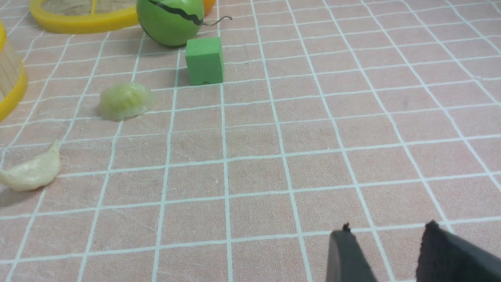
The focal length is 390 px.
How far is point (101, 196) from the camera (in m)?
0.31
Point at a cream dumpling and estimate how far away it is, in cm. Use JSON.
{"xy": [29, 171], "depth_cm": 30.7}
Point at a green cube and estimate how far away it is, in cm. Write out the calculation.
Location: (205, 60)
Edges: (202, 38), (206, 84)
Size in pixels = √((206 − 202)² + (84 − 38)²) = 46 px
Actual size ≈ 4.5 cm
Depth = focal length × actual size ÷ size in pixels = 390 × 4.5 ÷ 46 = 38.2 cm
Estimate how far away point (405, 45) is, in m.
0.43
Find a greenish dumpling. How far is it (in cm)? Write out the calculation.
Location: (127, 101)
Edges: (97, 108), (152, 92)
Size in pixels = √((152 − 97)² + (108 − 92)²) = 57 px
Actual size ≈ 5.7 cm
Depth = focal length × actual size ÷ size in pixels = 390 × 5.7 ÷ 57 = 39.0 cm
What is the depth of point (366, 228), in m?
0.26
